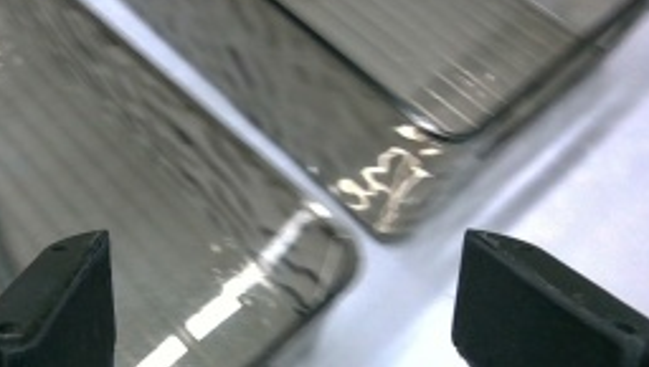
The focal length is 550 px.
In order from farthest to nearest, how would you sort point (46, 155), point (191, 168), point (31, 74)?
1. point (31, 74)
2. point (46, 155)
3. point (191, 168)

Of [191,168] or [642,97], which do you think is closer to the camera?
[191,168]

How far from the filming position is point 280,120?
223 mm

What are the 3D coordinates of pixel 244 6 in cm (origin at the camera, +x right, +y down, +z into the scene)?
(-2.8, -6.1, 19.2)

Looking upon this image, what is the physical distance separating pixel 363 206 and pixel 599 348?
14.4 cm

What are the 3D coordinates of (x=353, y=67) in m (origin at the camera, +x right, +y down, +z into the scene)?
(0.008, -0.034, 0.168)

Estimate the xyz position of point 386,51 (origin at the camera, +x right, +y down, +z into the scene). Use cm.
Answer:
(2.8, -6.2, 27.3)

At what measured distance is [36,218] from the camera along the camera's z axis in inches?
8.28

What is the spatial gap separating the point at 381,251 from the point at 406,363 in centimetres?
4.4

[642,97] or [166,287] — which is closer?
[166,287]

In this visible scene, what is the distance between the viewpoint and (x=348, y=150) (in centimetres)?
19.8

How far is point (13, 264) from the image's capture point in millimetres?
200

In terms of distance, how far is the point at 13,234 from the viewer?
0.676 feet

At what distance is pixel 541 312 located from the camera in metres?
0.083

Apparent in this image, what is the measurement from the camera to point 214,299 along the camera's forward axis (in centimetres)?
20.3

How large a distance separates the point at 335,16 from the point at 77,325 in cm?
23.3

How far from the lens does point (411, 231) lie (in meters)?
0.224

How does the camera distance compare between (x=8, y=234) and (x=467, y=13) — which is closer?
(x=8, y=234)

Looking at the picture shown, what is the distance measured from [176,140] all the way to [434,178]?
8.6cm

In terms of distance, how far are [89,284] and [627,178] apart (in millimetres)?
236

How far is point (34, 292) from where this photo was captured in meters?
0.071

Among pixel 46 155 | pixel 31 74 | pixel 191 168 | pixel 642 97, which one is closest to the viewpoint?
pixel 191 168

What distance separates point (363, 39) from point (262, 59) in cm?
8.4
